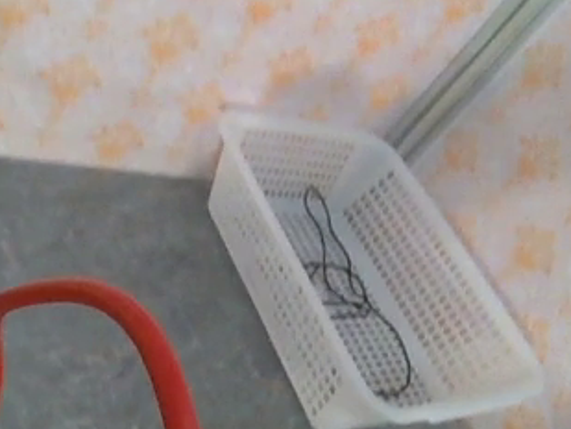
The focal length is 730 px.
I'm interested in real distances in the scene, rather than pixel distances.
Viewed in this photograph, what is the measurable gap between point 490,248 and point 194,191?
32.9cm

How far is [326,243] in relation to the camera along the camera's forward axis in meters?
0.848

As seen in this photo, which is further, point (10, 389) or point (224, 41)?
point (224, 41)

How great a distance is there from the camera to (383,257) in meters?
0.849

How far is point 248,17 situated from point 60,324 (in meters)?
0.320

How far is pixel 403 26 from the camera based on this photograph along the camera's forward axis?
29.96 inches

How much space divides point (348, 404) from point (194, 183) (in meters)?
0.315

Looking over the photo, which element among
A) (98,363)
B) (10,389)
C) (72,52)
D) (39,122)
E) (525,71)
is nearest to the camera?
(10,389)

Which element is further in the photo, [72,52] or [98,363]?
[72,52]

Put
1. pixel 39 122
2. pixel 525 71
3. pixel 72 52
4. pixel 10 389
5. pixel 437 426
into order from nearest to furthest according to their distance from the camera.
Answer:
pixel 10 389, pixel 72 52, pixel 39 122, pixel 437 426, pixel 525 71

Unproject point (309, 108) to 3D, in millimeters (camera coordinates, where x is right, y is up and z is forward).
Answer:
(25, 115, 801)

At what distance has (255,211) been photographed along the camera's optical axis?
66.7 centimetres

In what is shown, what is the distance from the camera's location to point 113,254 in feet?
2.151

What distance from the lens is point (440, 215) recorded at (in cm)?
82.0

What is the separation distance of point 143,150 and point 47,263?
182 mm

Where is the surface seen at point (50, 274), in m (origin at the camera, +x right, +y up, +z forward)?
(-0.198, -0.051, 0.597)

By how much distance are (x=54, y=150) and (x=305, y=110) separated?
0.901ft

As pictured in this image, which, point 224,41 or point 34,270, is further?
point 224,41

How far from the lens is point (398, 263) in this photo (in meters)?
0.838

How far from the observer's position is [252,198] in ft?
2.165

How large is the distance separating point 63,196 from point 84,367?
184 millimetres

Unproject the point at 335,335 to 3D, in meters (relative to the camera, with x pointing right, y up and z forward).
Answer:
(0.039, -0.097, 0.583)

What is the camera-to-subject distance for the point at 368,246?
0.864 m
